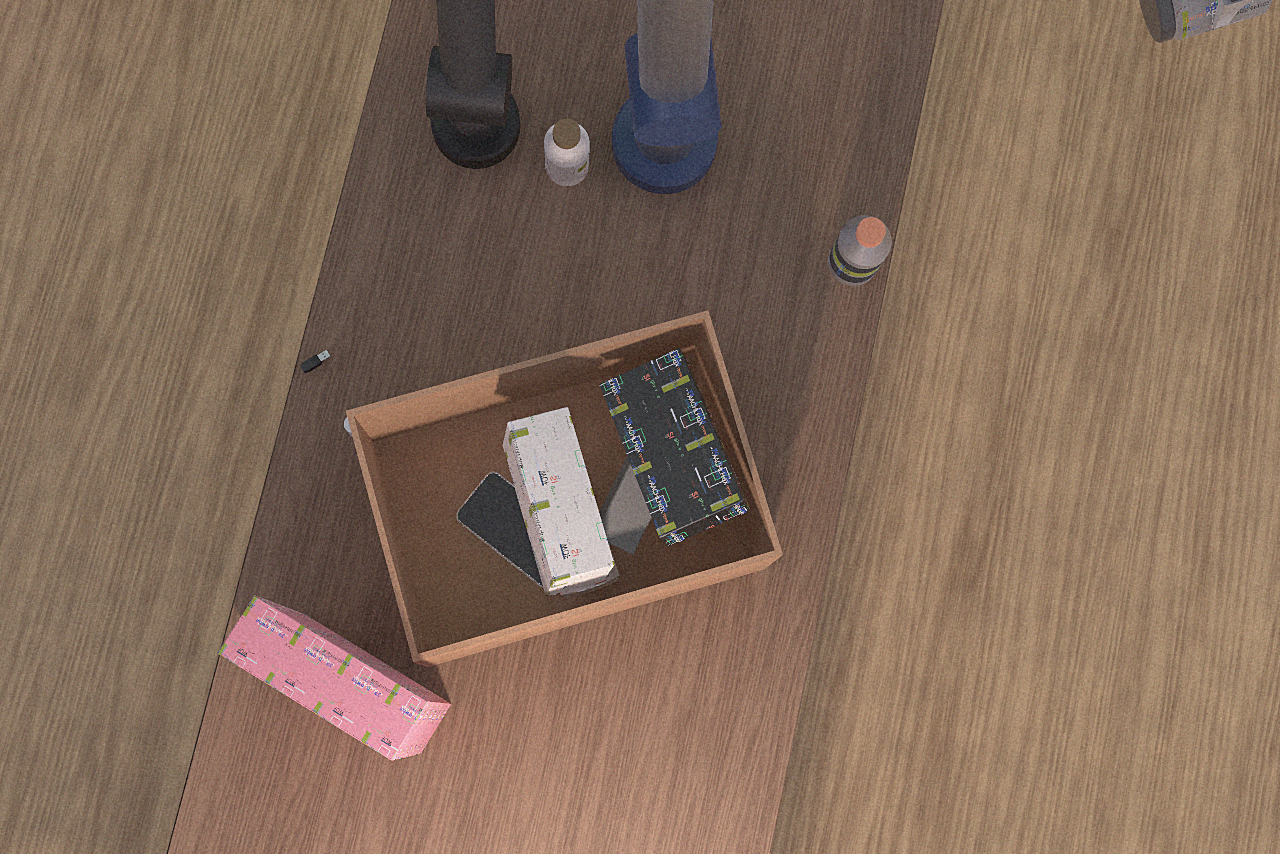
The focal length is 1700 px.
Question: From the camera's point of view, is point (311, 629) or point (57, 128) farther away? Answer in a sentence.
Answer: In terms of distance to the camera, between point (57, 128) and point (311, 629) the larger belongs to point (57, 128).

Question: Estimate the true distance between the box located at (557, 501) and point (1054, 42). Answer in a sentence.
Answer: distance from the box located at (557, 501) to point (1054, 42) is roughly 1.6 m

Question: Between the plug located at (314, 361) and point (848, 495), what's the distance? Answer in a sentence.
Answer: A string stretched from the plug located at (314, 361) to point (848, 495) would measure 1.1 m.

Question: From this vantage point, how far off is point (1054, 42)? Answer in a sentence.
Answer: The photo places point (1054, 42) at a depth of 2.9 m.

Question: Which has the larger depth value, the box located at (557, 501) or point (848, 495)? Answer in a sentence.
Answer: Measured from the camera, the farther of the box located at (557, 501) and point (848, 495) is point (848, 495).

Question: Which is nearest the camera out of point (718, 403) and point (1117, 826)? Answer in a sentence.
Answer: Of point (1117, 826) and point (718, 403), the one nearer the lens is point (718, 403).

